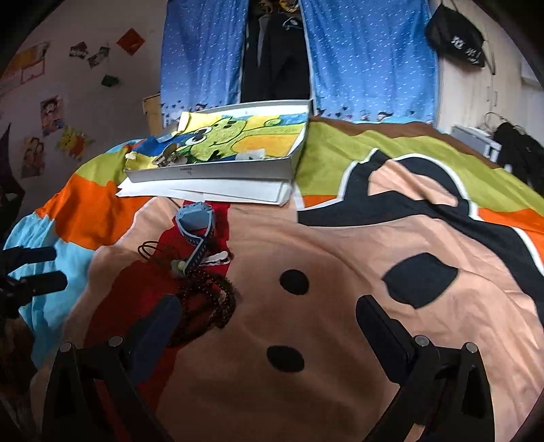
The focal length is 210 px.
- Give me the difference in range between the spot at pixel (244, 273) and the spot at pixel (293, 399), the first being farther.
A. 11 cm B. 16 cm
- A
- Camera-to-spot at pixel (382, 338) range?
A. 4 cm B. 7 cm C. 13 cm D. 22 cm
- B
- What is the direct line distance between the spot at pixel (154, 179) and the spot at pixel (147, 102)?
A. 545 cm B. 162 cm C. 297 cm
- B
- Is the separation between the spot at pixel (147, 102) and the camera under 300 cm?
A. Yes B. No
- A
- Depth check: which is nearer the camera, the spot at pixel (261, 262) or the spot at pixel (154, 179)?
A. the spot at pixel (154, 179) B. the spot at pixel (261, 262)
- B
- What depth does the camera see the spot at pixel (153, 181) at?
A. 155 cm B. 73 cm C. 34 cm D. 16 cm
- C
